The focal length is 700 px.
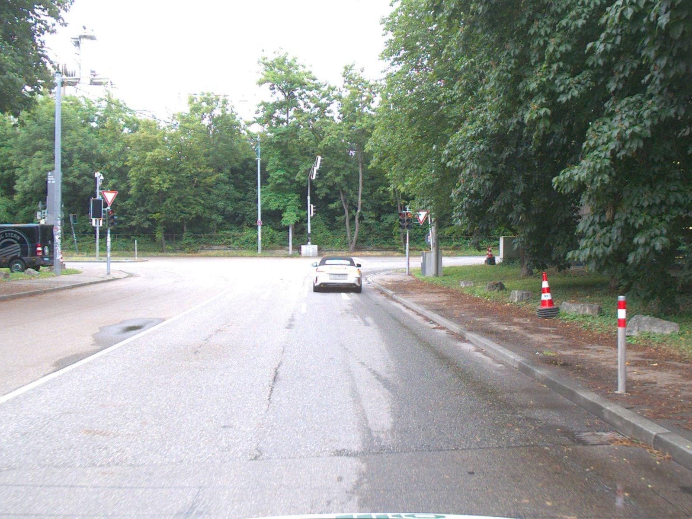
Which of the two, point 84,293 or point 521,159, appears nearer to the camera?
point 521,159

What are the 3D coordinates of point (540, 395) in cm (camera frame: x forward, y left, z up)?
(781, -218, -145)

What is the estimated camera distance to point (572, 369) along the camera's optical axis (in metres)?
8.77

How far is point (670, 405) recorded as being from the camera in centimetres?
654

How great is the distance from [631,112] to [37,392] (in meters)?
9.13

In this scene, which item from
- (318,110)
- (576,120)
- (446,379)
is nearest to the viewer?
(446,379)

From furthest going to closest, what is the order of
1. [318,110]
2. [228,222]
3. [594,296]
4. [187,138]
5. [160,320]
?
[228,222], [318,110], [187,138], [594,296], [160,320]

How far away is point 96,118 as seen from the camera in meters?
65.4

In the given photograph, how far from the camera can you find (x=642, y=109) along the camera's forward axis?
10.8m

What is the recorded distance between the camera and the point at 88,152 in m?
59.2

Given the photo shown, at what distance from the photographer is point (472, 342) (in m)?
12.1

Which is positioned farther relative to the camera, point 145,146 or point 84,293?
point 145,146

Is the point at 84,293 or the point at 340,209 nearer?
the point at 84,293

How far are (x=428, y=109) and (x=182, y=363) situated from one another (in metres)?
15.7

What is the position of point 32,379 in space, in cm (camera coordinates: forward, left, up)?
(851, 379, -138)

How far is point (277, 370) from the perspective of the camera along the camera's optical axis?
927cm

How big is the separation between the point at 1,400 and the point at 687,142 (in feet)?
36.6

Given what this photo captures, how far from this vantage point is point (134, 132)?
65022 mm

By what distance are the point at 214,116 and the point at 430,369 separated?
57.2m

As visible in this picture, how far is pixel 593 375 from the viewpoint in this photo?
27.1 ft

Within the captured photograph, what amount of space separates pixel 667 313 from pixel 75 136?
54.6 m

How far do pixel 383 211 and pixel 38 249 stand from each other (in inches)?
1425

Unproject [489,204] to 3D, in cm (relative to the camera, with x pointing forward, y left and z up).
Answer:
(1920, -396, 143)
